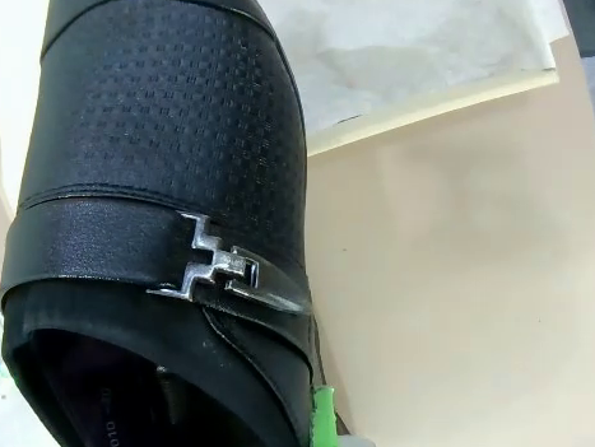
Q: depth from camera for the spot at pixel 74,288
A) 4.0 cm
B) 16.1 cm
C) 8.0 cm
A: C
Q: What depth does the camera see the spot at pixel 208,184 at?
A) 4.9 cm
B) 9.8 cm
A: B
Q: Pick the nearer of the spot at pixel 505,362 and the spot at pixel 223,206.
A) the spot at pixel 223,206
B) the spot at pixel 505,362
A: A
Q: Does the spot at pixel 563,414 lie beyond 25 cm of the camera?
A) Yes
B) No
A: A
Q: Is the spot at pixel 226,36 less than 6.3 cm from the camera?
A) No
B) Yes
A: A
